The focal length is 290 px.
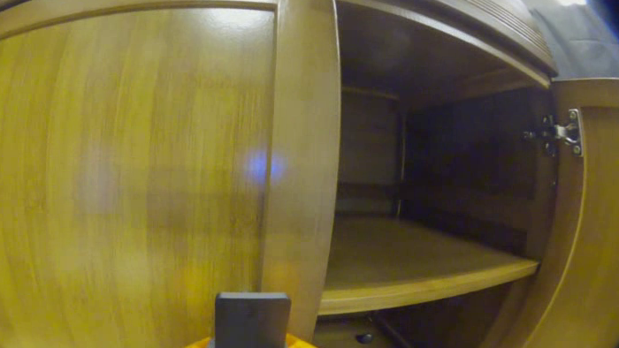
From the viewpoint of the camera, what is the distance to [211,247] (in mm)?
123

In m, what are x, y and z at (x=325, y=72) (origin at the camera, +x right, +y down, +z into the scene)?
(0.011, -0.058, 0.136)

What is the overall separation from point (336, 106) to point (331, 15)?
0.205 feet

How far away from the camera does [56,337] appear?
9.1 cm

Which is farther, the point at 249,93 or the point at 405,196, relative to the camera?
the point at 405,196

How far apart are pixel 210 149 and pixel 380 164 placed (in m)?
0.464

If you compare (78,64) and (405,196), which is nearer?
(78,64)

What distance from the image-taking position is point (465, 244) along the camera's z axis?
1.073 feet

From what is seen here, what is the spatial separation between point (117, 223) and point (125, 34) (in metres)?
0.109

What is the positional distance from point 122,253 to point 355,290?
144mm

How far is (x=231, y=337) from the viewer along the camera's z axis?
89mm

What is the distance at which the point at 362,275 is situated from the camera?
202 millimetres

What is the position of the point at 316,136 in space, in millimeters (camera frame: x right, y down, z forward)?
(4, -20, 135)

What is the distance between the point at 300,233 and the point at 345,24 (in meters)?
0.177

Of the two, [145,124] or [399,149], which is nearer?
[145,124]

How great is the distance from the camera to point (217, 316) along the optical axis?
8.9 cm

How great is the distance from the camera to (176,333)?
118 millimetres

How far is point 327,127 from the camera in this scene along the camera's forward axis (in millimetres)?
137

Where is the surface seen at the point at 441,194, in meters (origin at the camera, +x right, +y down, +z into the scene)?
(0.225, 0.034, 0.438)

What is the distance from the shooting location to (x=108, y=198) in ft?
0.346

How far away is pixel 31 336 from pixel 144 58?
0.703ft
